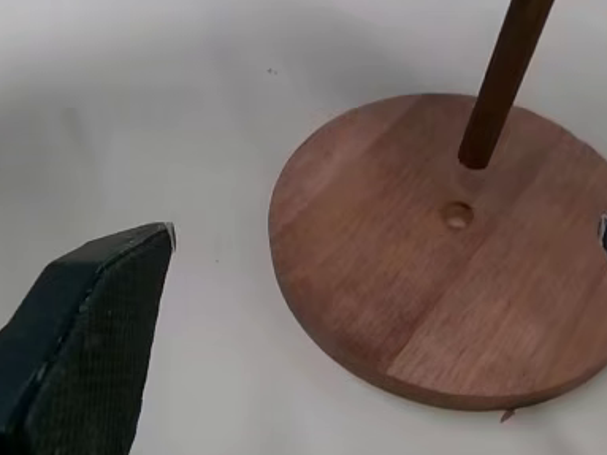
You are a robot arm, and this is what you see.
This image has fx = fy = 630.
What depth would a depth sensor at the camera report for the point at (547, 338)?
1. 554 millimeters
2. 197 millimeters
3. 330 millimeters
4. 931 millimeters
2
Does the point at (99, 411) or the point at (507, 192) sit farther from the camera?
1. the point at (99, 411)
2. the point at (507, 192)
2
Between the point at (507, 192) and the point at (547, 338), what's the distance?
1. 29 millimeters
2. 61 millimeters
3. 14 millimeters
2
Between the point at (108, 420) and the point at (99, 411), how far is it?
3 millimeters
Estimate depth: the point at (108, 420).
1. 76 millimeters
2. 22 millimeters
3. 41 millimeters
1
